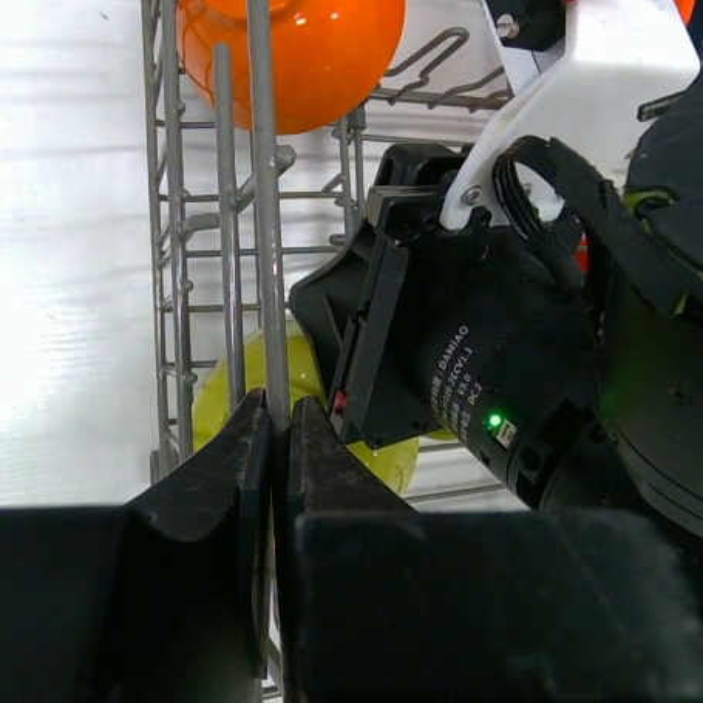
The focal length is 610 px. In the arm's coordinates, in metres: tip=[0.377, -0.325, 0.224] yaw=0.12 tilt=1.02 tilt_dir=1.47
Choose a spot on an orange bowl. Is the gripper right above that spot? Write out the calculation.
Orange bowl: pixel (337, 11)
Going straight down, the gripper lands at: (213, 402)
Error right in the picture ≈ 0.045 m
Error up in the picture ≈ 0.164 m
Picture right, in the arm's axes = (cos(yaw), sin(yaw)) = (cos(0.12), sin(0.12)) = (0.993, 0.120)
Picture up, in the arm's axes = (-sin(yaw), cos(yaw)) = (-0.120, 0.993)
Move = error right × picture right + error up × picture up = 0.045 × (0.993, 0.120) + 0.164 × (-0.120, 0.993) = (0.025, 0.168) m
Goal = tip + move = (0.377, -0.325) + (0.025, 0.168) = (0.402, -0.157) m
Length of the move = √(0.025² + 0.168²) = 0.170 m
Lined up (within 0.02 m)? 0.170 ≥ 0.02, so no
